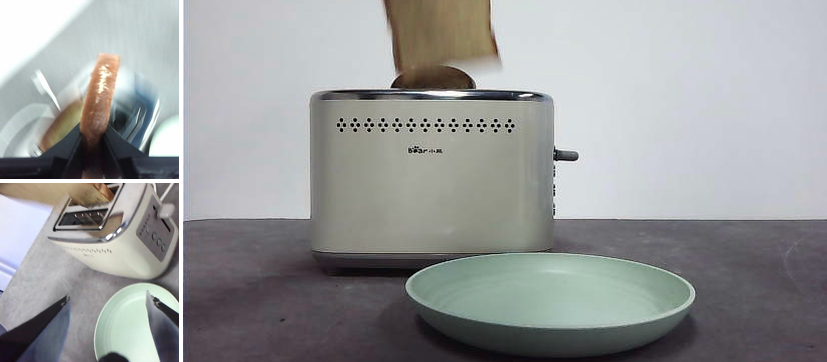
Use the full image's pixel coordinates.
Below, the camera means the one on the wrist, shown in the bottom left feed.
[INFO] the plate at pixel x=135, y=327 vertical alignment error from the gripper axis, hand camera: 7.9 inches down
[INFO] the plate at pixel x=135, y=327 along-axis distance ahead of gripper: 8.6 inches
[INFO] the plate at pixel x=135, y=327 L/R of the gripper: Right
